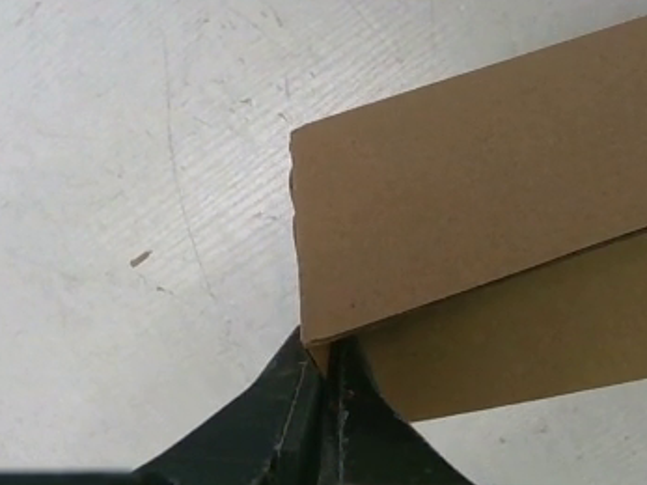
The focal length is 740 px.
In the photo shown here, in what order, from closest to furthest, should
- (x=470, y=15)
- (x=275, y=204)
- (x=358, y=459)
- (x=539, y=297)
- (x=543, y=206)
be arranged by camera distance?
(x=358, y=459), (x=543, y=206), (x=539, y=297), (x=470, y=15), (x=275, y=204)

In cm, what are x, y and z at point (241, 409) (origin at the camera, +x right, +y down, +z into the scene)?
(-1.1, 2.3, 10.0)

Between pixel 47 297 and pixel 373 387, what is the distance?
0.956 ft

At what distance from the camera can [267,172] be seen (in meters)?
0.340

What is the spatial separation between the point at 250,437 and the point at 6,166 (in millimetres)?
308

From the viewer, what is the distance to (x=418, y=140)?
0.156 meters

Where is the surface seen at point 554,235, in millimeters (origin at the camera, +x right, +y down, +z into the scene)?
(42, -1, 131)

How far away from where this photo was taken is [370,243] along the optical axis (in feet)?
0.460

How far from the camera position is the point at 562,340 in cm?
16.3

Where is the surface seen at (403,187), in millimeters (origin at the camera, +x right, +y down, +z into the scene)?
(16, -11, 148)

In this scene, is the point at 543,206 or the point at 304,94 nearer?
the point at 543,206

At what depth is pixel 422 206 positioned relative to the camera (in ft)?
0.469

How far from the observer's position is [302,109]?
33.4cm

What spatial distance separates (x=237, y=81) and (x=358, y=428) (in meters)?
0.265

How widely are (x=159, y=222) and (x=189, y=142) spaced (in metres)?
0.041

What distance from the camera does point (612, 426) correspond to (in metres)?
0.338

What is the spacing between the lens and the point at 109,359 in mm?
365

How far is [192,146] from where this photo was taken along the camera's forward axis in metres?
0.343

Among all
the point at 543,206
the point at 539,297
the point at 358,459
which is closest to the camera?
the point at 358,459

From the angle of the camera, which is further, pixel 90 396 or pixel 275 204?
pixel 90 396

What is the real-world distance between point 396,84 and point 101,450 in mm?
233

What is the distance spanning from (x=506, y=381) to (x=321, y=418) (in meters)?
0.077
